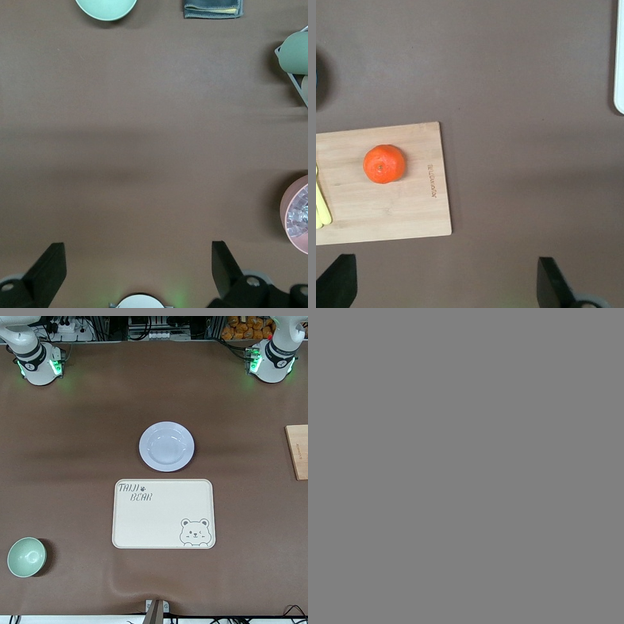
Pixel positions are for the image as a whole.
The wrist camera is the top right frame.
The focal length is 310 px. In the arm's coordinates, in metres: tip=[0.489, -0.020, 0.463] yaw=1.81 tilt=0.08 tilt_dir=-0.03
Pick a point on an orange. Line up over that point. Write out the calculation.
Orange: at (385, 162)
Going straight down, the gripper lands at: (466, 151)
Offset right in the image ≈ -0.148 m
Offset up in the image ≈ -0.010 m
Image right, in the arm's axes = (cos(yaw), sin(yaw)) = (cos(1.81), sin(1.81)) = (-0.237, 0.972)
Image up, in the arm's axes = (-sin(yaw), cos(yaw)) = (-0.972, -0.237)
Move = offset right × image right + offset up × image up = -0.148 × (-0.237, 0.972) + (-0.010) × (-0.972, -0.237) = (0.045, -0.141) m
Target = tip + move = (0.489, -0.020) + (0.045, -0.141) = (0.534, -0.161) m
Distance to move = √(0.045² + (-0.141)²) = 0.148 m
Already lined up (within 0.02 m)? 0.148 ≥ 0.02, so no
